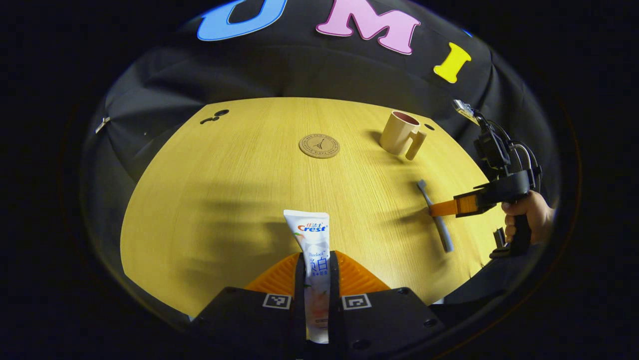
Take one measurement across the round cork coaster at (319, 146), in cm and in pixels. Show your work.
True span ≈ 9.1 cm
Edges: (299, 146), (339, 146)
Span in the image = 339 - 299 = 40 px
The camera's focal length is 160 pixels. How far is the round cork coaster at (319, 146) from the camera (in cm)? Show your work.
Depth = focal length · true span / span in the image = 160 · 9.1 / 40 = 36.4 cm
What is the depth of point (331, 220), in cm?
23.4
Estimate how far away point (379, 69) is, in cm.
40.4
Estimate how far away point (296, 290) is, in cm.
7.9
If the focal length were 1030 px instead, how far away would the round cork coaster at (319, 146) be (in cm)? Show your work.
Depth = focal length · true span / span in the image = 1030 · 9.1 / 40 = 234.3 cm
